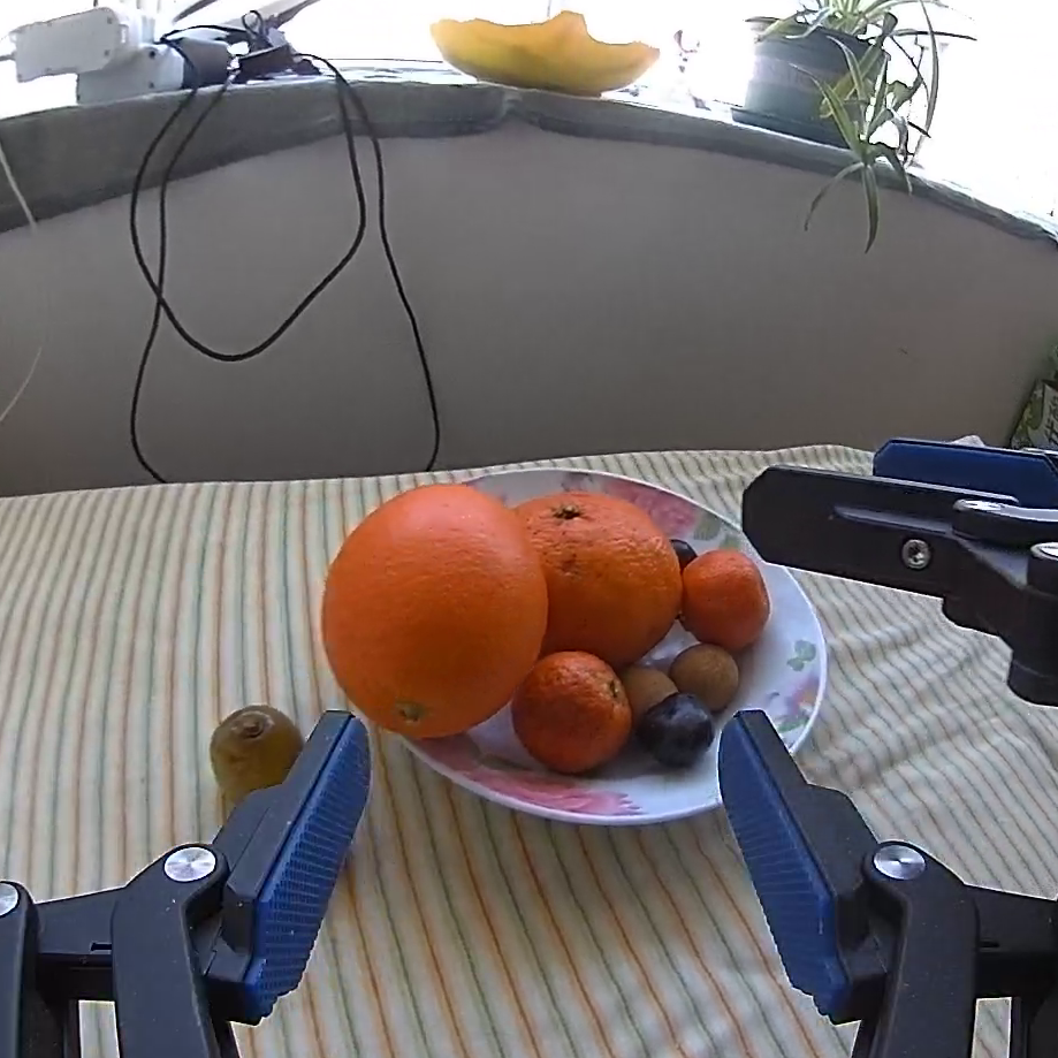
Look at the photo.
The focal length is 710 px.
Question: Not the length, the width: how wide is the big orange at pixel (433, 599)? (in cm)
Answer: The big orange at pixel (433, 599): about 6.4 centimetres.

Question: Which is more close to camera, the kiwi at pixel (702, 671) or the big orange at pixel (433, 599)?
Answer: The nearer one is the big orange.

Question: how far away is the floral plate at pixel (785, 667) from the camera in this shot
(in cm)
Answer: Close to 25.3 centimetres.

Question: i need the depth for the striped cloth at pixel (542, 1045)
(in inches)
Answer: It's roughly 6.2 inches from the lens.

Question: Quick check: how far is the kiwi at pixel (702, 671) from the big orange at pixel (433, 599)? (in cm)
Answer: approx 11.3 centimetres

